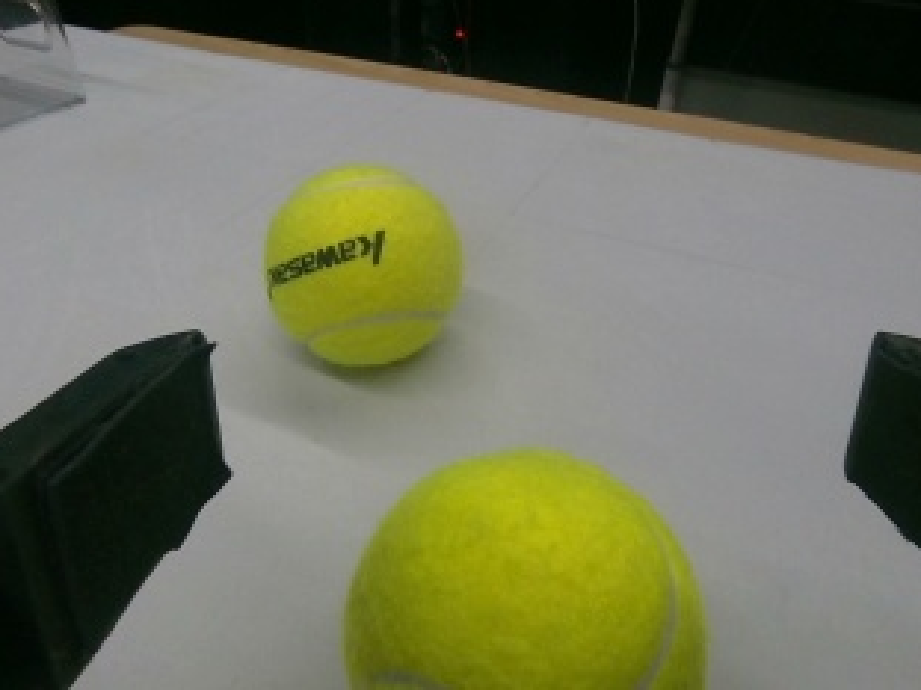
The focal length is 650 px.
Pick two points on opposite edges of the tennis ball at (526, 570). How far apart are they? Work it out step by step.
True size ≈ 5.4 cm
Opposite edges: (359, 570), (688, 570)
Apparent size = 688 − 359 = 329 px
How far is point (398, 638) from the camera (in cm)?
9.5
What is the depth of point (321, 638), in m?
0.151
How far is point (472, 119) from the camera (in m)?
0.416
